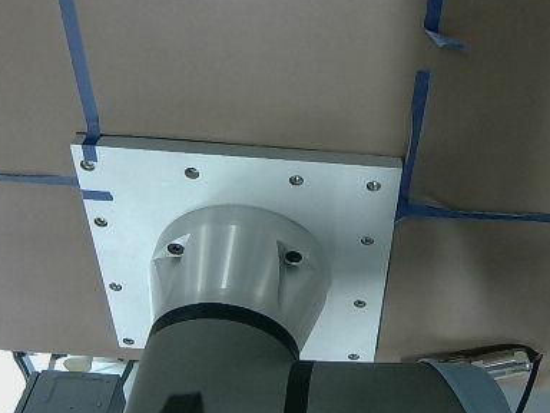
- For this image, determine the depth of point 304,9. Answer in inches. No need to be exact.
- About 17 in.
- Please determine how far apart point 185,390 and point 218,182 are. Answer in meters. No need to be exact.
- About 0.16 m.
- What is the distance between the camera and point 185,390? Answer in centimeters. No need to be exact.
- About 42 cm.
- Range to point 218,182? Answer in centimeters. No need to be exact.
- About 52 cm.
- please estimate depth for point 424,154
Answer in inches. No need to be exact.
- About 19 in.
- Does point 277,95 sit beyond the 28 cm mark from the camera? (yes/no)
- Yes.
